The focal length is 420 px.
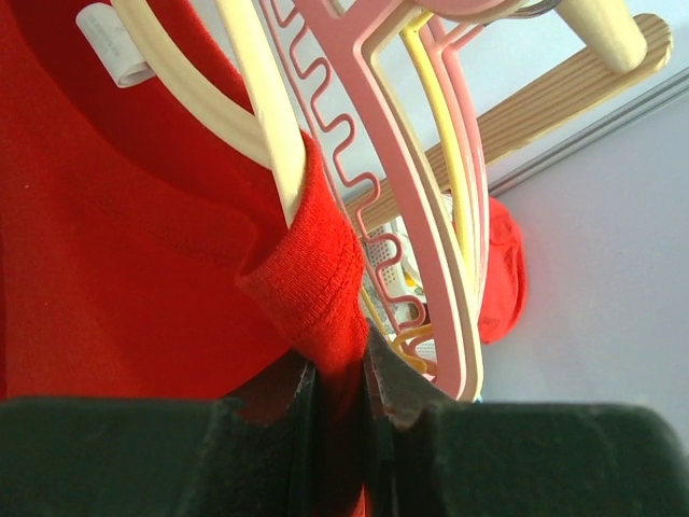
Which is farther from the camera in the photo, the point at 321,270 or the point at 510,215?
the point at 510,215

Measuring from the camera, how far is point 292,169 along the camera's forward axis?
0.095 meters

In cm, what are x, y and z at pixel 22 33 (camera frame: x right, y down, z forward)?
(-12.1, -8.6, 15.5)

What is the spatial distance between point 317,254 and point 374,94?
0.140m

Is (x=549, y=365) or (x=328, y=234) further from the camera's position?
(x=549, y=365)

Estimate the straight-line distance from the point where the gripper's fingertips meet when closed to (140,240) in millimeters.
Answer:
85

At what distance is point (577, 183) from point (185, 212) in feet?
3.150

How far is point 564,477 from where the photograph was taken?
1.19 inches

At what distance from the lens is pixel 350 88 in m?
0.212

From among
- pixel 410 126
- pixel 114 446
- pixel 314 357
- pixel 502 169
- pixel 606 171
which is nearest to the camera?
pixel 114 446

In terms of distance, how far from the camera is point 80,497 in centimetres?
2.9

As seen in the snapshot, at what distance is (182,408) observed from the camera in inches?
1.33

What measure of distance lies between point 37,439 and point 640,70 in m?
0.406

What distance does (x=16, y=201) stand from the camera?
16.8 centimetres

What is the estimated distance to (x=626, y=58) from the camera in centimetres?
29.7

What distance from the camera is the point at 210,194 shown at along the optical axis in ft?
0.489

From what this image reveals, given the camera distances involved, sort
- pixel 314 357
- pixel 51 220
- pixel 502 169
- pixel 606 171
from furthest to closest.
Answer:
pixel 502 169, pixel 606 171, pixel 51 220, pixel 314 357

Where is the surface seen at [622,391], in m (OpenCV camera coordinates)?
(0.553, 0.255, 0.829)

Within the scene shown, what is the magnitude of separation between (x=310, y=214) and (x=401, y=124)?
13.6cm

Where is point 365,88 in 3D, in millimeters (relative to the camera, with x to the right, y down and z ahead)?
(9, -88, 208)

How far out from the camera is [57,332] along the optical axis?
17.0 cm

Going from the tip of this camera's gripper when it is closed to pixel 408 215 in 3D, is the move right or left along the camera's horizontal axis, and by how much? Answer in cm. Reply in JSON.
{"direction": "right", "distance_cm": 3.6}

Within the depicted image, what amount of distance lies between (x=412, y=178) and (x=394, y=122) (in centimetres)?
3.0

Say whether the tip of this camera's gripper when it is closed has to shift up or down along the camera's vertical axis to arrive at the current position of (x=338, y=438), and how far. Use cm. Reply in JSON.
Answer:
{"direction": "down", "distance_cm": 2.4}

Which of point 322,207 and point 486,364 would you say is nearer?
point 322,207

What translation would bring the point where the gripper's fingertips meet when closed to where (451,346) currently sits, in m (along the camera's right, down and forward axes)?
(0.062, 0.027, 0.084)

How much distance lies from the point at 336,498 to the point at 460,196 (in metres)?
0.172
